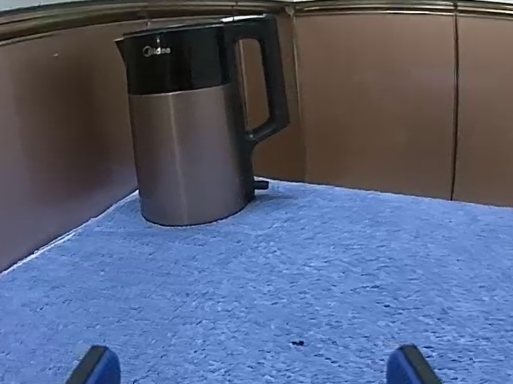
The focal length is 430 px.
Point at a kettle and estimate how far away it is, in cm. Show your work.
Pixel: (192, 143)
Opposite edges: (131, 132), (287, 110)
Size in pixels = √((287 - 131)² + (132 - 110)²) = 158 px
True size ≈ 19.3 cm
Depth = focal length · true size / size in pixels = 430 · 19.3 / 158 = 52.5 cm
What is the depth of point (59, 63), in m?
0.483
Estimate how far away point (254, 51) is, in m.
0.927
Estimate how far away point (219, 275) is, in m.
0.405
